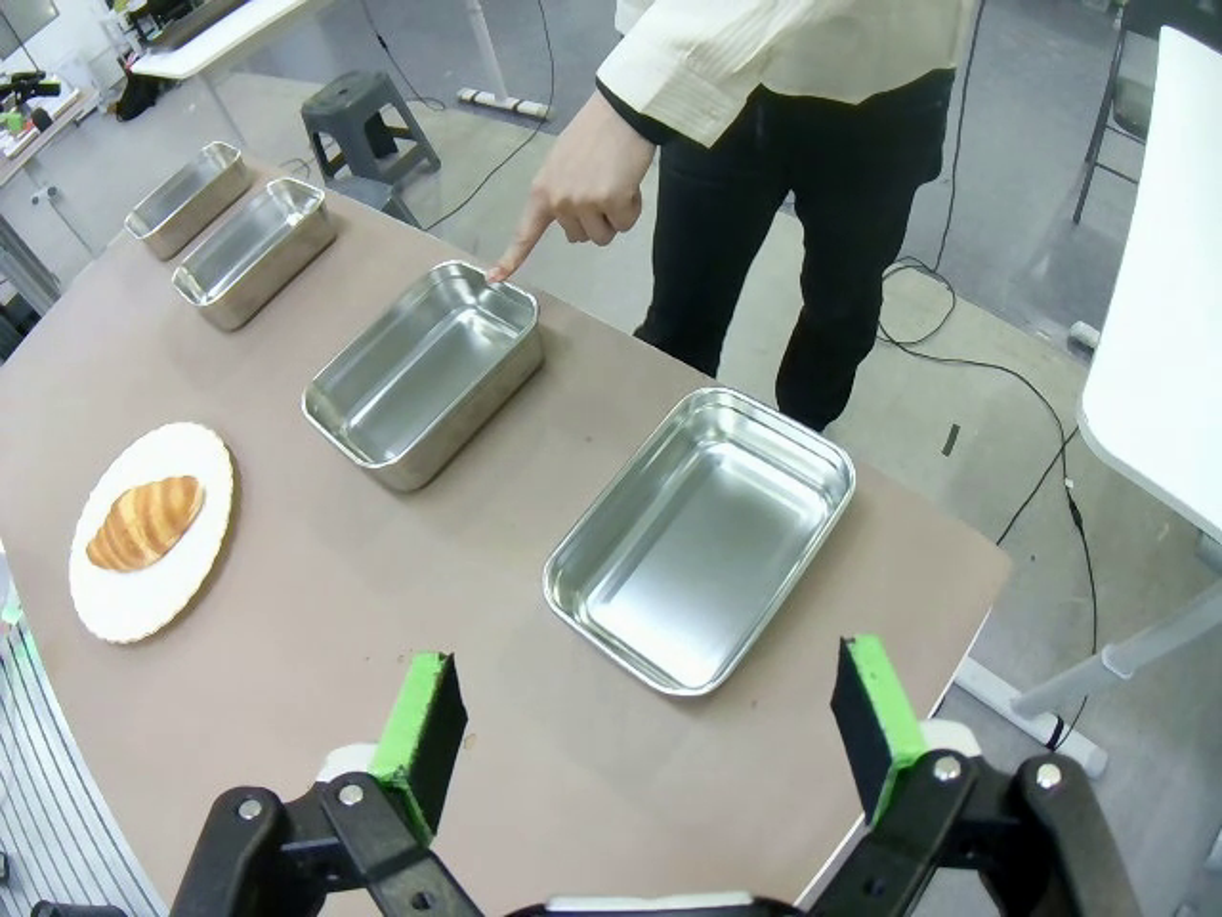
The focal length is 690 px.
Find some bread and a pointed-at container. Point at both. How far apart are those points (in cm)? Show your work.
Bread: pixel (147, 522), depth ≈ 50.2 cm
Pointed-at container: pixel (421, 373), depth ≈ 57.0 cm
Offset across the image ≈ 27.0 cm
Depth offset = 57.0 − 50.2 = 6.8 cm
Straight-line distance = √(offset across the image² + depth offset²) = √(27.0² + 6.8²) = 27.8 cm
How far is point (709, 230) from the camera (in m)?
0.958
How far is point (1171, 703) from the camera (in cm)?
102.5
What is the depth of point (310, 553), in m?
0.502
